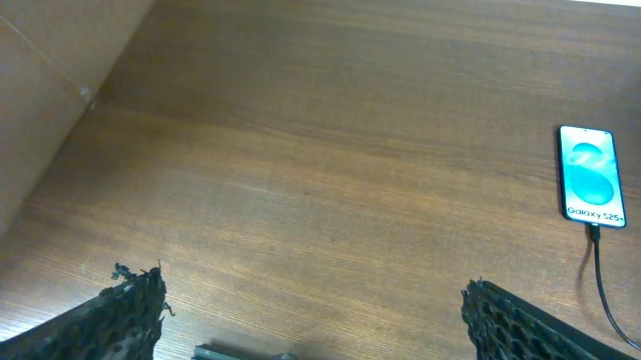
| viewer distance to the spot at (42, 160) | 52.4 centimeters |
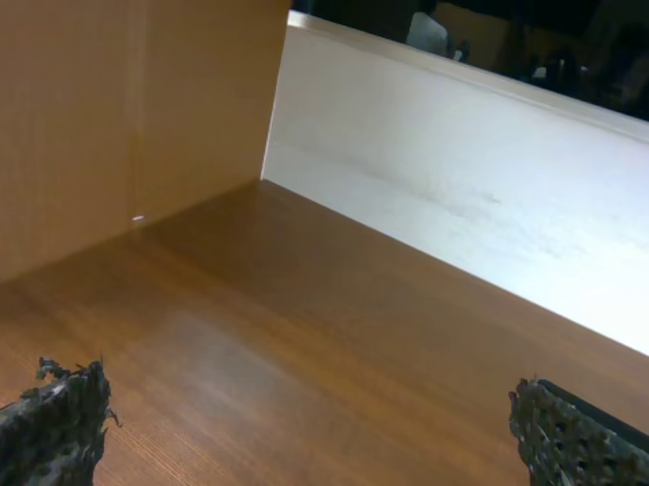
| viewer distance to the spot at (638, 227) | 78.7 centimeters |
